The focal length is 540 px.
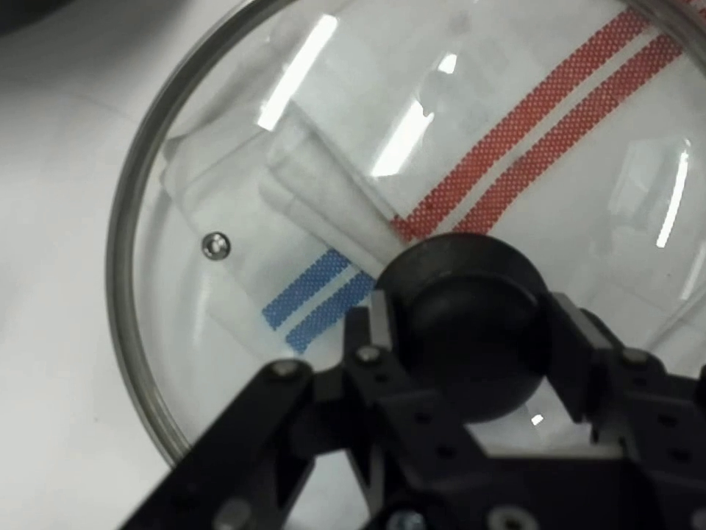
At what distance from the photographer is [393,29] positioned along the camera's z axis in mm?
177

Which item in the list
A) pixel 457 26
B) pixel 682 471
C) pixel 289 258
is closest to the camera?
pixel 682 471

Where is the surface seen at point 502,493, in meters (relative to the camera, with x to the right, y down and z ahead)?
(0.021, 0.032, 0.076)

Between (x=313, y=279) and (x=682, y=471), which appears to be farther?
(x=313, y=279)

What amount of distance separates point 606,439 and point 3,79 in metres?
0.247

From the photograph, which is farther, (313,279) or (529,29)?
(313,279)

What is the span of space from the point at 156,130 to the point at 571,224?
0.497 feet

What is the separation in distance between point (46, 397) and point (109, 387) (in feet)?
0.089

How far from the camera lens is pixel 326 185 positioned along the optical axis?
0.606 feet

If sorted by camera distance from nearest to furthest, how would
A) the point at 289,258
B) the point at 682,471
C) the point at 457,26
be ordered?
the point at 682,471 → the point at 457,26 → the point at 289,258

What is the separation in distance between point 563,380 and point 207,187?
0.144m

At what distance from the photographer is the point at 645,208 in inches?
7.70

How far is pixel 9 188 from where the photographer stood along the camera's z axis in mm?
224

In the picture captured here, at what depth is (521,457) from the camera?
0.097 m

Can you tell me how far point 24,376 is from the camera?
0.233 metres

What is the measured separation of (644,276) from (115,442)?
0.743 feet

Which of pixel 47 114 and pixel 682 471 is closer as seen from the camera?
pixel 682 471

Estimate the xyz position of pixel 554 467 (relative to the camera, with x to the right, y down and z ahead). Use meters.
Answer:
(0.035, 0.035, 0.093)

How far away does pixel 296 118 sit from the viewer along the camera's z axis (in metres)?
0.181

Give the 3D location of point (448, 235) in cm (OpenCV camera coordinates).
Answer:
(2.9, -0.9, 16.4)

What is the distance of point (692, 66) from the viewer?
0.620 feet

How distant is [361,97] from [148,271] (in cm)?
11.5

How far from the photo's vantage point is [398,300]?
15.5 cm
